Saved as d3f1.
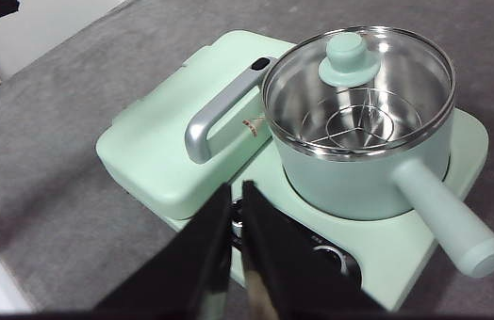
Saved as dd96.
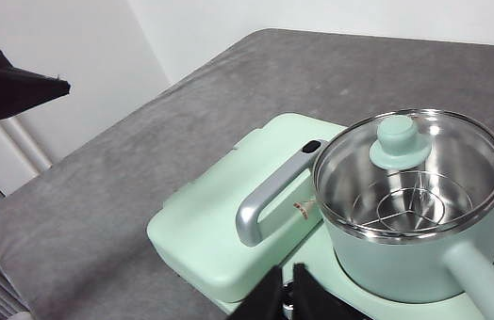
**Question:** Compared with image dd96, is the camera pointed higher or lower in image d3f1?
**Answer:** lower

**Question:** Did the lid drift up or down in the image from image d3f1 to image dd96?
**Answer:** down

